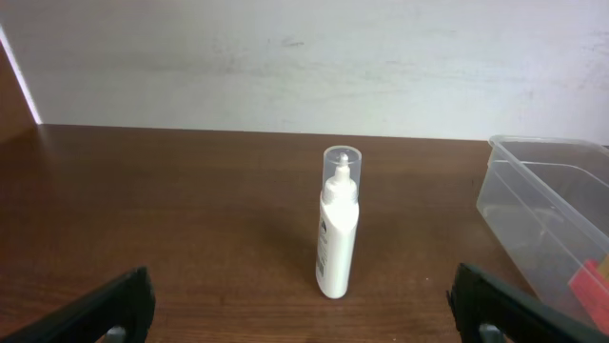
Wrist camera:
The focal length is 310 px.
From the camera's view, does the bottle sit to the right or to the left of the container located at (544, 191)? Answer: Left.
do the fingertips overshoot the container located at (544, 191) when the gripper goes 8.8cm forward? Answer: Nope.
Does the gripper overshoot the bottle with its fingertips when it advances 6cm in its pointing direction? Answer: Nope.
